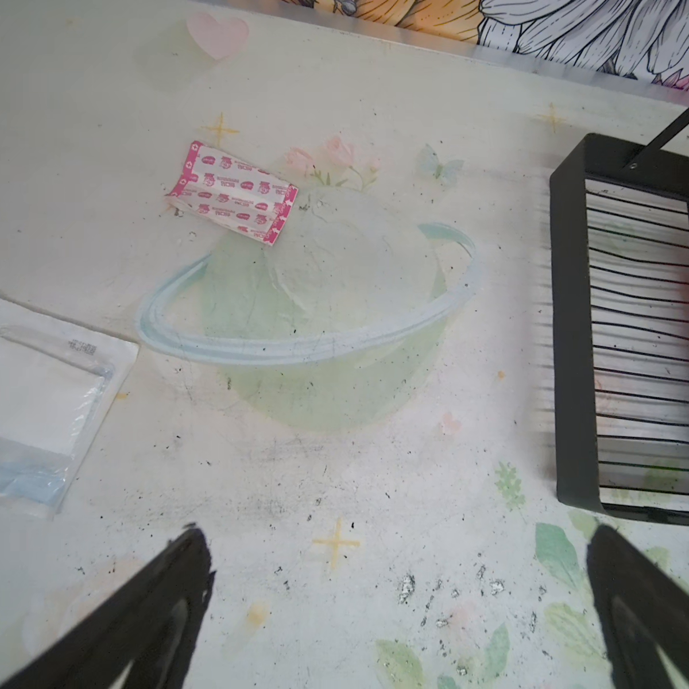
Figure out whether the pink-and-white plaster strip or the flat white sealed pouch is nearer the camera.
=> the flat white sealed pouch
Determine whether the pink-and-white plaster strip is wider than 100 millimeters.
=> nope
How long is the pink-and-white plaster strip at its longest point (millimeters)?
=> ~90 millimeters
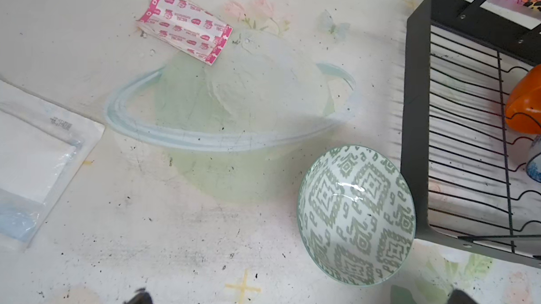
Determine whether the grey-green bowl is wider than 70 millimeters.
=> yep
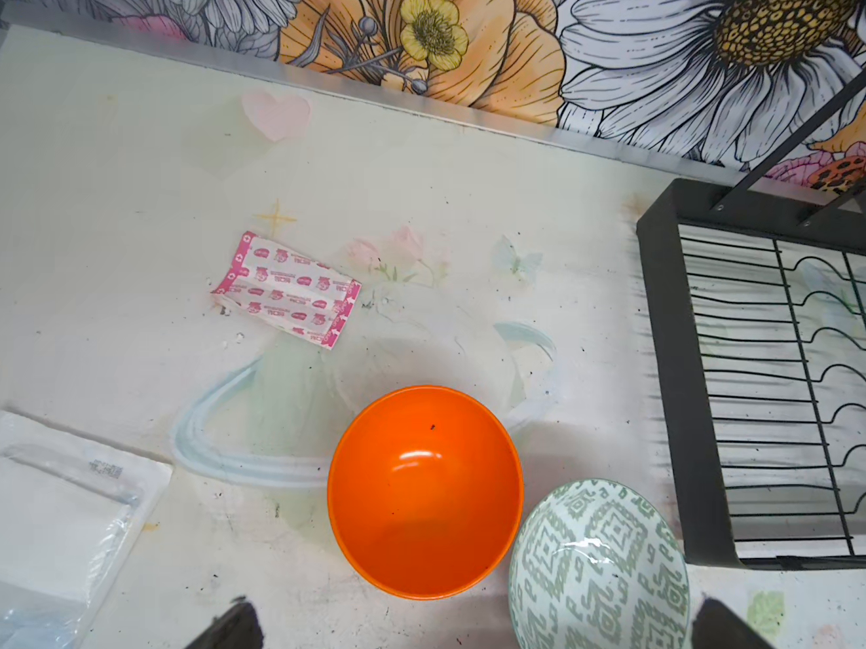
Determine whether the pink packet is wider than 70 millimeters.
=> nope
